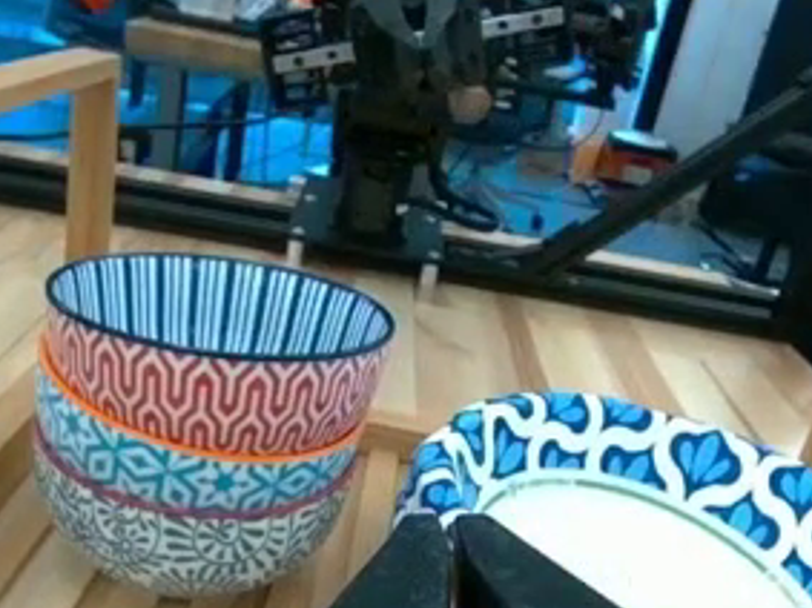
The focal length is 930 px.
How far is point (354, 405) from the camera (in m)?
0.311
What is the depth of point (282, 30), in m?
0.625
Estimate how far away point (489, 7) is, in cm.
61.8
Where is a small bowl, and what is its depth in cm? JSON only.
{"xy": [251, 397], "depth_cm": 28.1}
